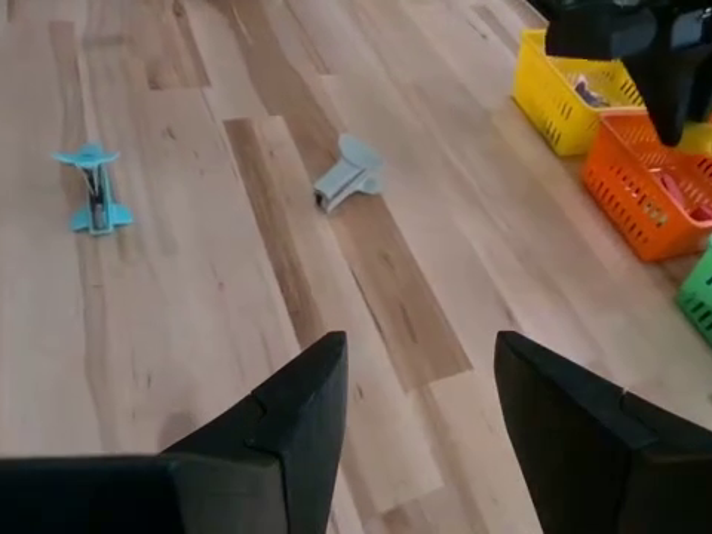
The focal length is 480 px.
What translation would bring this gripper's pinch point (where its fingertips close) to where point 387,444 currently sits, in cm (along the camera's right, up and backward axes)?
(-0.1, -6.8, -12.4)

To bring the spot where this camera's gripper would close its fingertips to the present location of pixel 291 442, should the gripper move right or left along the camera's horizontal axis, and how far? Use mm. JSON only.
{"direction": "left", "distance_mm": 26}

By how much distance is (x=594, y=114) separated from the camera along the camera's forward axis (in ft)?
1.141

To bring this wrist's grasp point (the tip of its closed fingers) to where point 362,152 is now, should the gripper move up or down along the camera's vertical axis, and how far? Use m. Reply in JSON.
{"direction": "up", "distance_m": 0.094}

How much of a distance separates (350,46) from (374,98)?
0.258 feet

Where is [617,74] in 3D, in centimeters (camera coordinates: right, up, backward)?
(26.3, 19.3, -46.3)

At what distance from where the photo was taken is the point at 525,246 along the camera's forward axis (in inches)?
12.93

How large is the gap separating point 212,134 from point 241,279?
12.6 cm

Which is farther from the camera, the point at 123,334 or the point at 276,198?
the point at 276,198

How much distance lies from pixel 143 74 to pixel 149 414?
0.872ft

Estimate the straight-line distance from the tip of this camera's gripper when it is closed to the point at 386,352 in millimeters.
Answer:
157

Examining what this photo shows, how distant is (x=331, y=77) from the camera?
16.09 inches

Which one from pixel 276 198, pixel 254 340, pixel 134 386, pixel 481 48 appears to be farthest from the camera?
pixel 481 48

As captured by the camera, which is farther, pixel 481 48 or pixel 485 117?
pixel 481 48

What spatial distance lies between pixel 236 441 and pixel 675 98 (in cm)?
34.5

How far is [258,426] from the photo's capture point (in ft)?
0.214

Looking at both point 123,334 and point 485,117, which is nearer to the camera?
point 123,334

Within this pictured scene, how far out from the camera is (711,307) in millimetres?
291

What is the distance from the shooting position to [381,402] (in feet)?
0.805

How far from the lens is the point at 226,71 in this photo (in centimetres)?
38.9

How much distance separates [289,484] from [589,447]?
0.042m

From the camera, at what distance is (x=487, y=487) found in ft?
0.747

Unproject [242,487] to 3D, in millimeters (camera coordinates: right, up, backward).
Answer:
(-11, -21, -47)

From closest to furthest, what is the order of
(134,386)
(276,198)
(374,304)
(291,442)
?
(291,442)
(134,386)
(374,304)
(276,198)

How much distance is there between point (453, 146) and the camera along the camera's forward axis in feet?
1.253

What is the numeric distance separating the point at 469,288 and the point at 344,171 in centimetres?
10.9

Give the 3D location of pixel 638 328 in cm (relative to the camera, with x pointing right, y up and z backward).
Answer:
(18.5, -4.0, -30.1)
